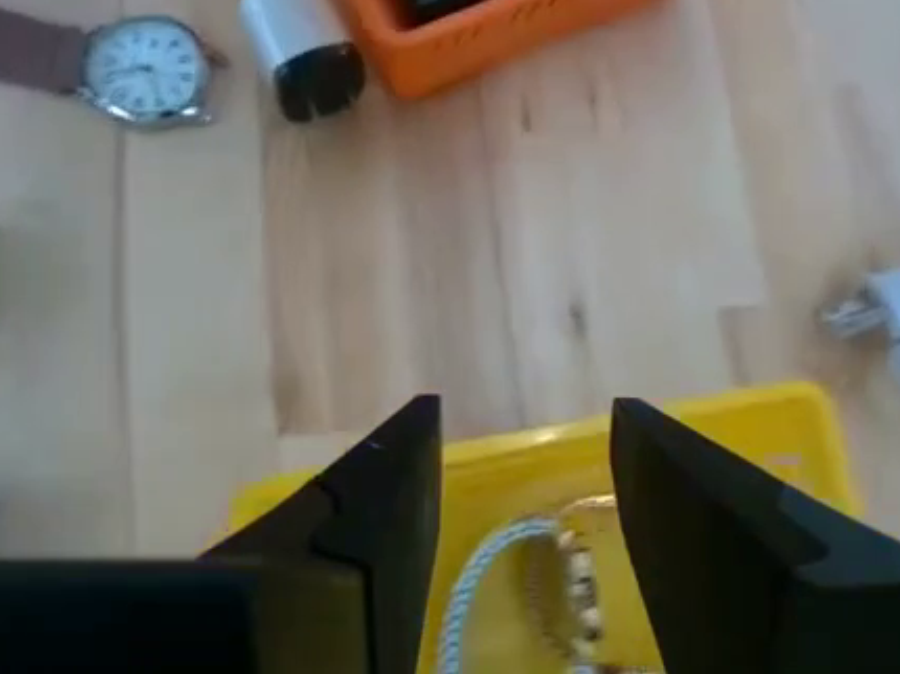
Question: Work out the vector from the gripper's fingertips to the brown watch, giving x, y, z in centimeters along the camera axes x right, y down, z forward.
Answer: (-12.1, -9.9, 11.5)

